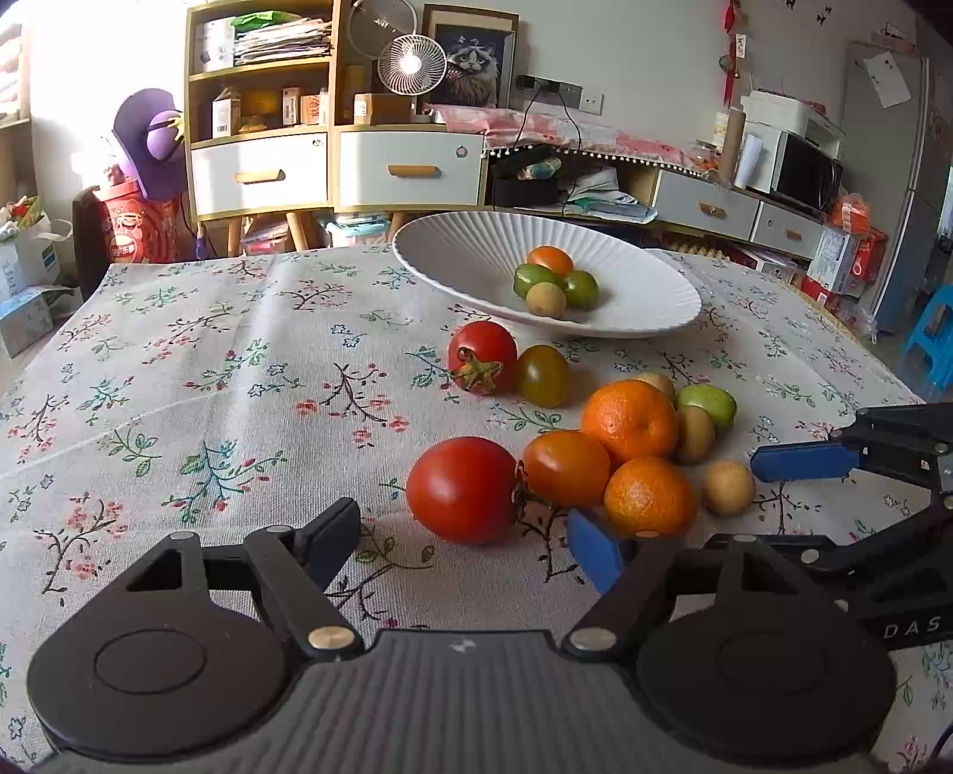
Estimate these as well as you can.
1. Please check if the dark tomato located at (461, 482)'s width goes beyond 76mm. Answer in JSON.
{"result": false}
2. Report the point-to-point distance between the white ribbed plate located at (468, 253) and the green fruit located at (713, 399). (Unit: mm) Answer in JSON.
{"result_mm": 199}
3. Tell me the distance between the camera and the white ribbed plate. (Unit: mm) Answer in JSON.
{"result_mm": 312}
